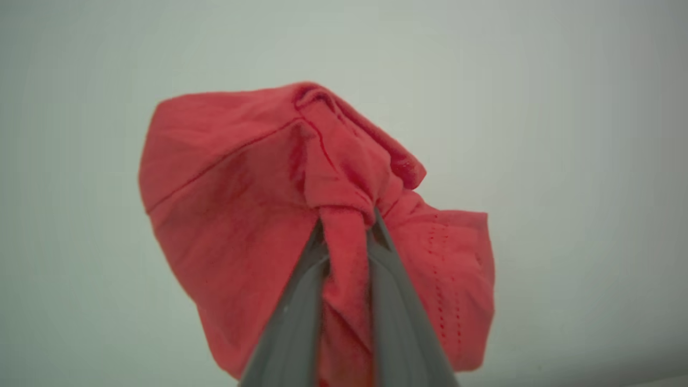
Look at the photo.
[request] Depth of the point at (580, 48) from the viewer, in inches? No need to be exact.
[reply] The depth is 13 inches.
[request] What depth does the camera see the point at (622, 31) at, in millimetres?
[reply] I'd say 319 millimetres.
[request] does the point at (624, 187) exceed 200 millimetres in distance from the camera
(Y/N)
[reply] Y.
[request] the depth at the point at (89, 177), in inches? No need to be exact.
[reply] I'd say 15 inches.
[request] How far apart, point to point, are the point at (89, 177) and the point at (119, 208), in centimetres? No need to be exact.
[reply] The distance is about 6 centimetres.
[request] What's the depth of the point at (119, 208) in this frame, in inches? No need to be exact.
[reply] It's 16 inches away.
